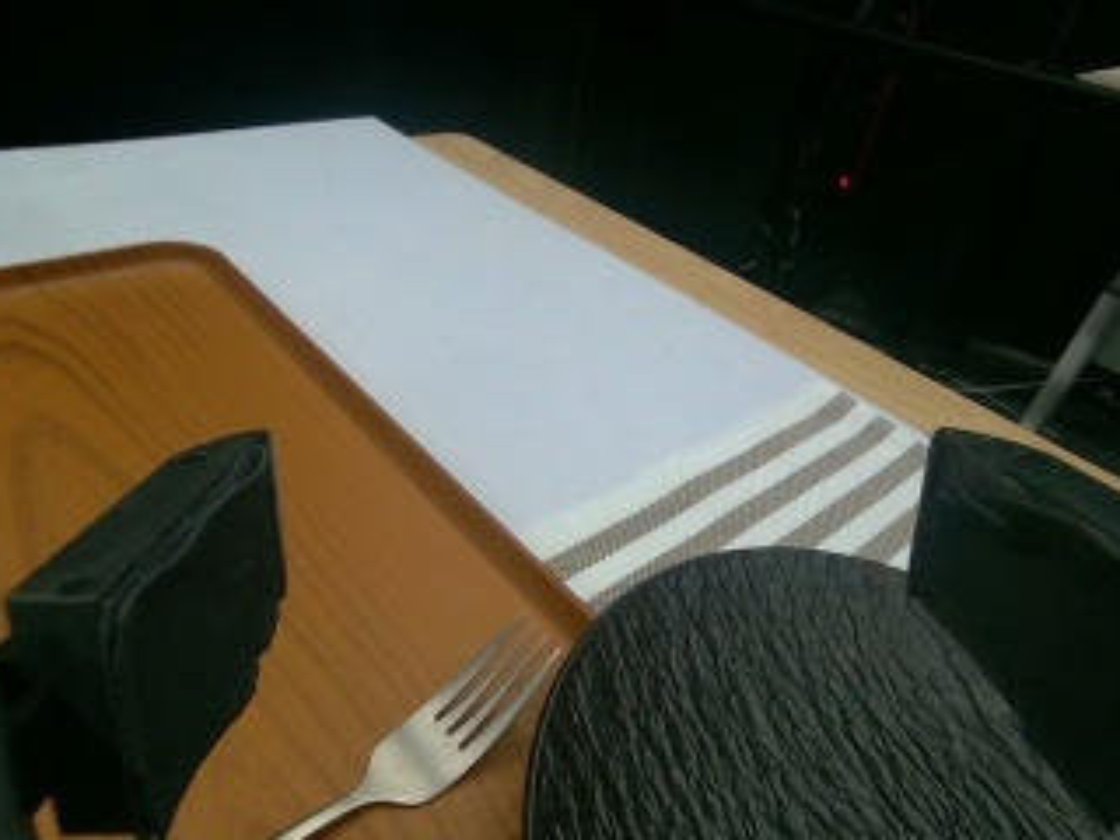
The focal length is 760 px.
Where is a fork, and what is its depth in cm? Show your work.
Position in the image: (428, 754)
Edge pixels: (402, 726), (454, 783)
Span in pixels = √((454 - 402)² + (783 - 726)²) = 77 px
Real span ≈ 2.2 cm
Distance = focal length × real span / span in pixels = 760 × 2.2 / 77 = 21.7 cm
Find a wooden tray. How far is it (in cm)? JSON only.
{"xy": [1, 393], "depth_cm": 32.3}
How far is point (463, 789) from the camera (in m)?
0.21
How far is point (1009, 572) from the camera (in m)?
0.08
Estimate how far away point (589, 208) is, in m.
0.62
